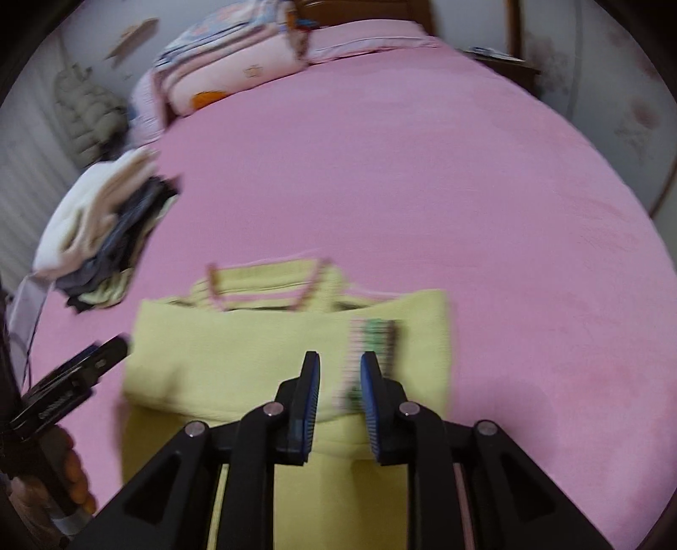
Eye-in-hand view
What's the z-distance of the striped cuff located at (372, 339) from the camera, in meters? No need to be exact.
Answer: 0.18 m
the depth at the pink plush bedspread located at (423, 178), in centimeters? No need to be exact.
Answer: 27 cm
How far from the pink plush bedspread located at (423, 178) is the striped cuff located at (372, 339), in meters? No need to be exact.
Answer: 0.20 m
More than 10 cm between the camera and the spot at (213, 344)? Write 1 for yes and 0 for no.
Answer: 1
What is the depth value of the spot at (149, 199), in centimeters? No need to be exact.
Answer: 35 cm
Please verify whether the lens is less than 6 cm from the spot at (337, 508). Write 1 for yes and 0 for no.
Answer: 0
